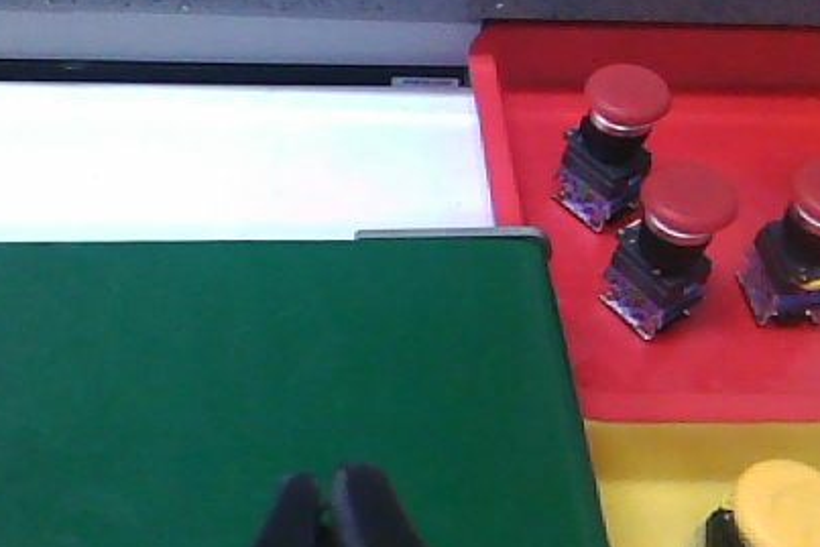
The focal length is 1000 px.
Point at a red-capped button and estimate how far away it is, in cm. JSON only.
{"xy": [627, 94], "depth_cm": 44.5}
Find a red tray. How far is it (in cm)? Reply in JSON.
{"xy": [768, 96], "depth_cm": 55.6}
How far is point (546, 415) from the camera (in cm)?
35.2
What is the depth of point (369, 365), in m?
0.364
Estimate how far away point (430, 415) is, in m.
0.351
